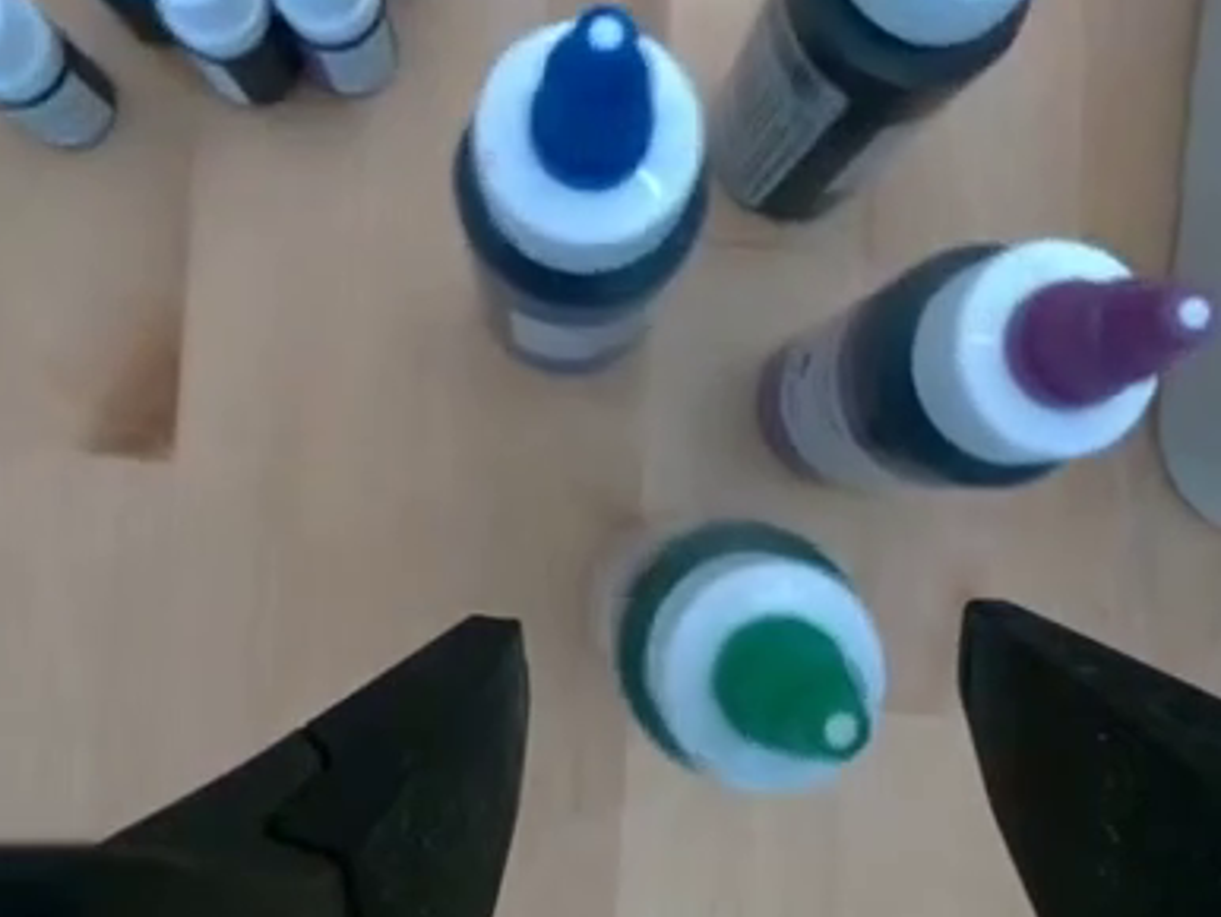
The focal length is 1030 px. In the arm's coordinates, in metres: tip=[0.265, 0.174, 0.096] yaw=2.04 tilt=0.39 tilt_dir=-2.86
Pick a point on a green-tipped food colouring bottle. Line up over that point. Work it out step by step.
Green-tipped food colouring bottle: pixel (741, 618)
Where the gripper would land: (746, 638)
Gap right in the picture: about 0.000 m
Gap up in the picture: about 0.001 m
Picture right, in the arm's axes = (cos(yaw), sin(yaw)) = (cos(2.04), sin(2.04)) = (-0.452, 0.892)
Picture up, in the arm's axes = (-sin(yaw), cos(yaw)) = (-0.892, -0.452)
Move = gap right * picture right + gap up * picture up = 0.000 * (-0.452, 0.892) + 0.001 * (-0.892, -0.452) = (-0.001, 0.000) m
Goal = tip + move = (0.265, 0.174) + (-0.001, 0.000) = (0.264, 0.174) m
Distance to move = sqrt((-0.001)^2 + 0.000^2) = 0.001 m
Already lined up (within 0.02 m)? 0.001 < 0.02, so yes
